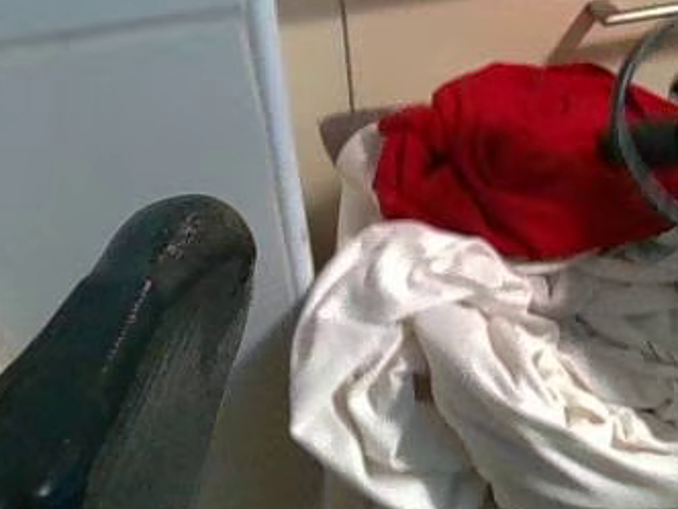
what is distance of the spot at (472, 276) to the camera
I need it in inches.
Along the camera's viewing axis, the spot at (472, 276) is 15.0 in out.
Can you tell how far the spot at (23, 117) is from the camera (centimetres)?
From the lens, the spot at (23, 117) is about 29.9 cm away.
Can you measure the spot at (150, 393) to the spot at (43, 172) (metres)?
The spot at (150, 393) and the spot at (43, 172) sit about 0.264 m from each other.
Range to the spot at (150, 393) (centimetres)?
The distance between the lens and the spot at (150, 393) is 7.1 cm.
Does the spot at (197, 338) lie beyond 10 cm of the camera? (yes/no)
no
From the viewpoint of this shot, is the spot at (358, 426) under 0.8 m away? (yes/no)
yes
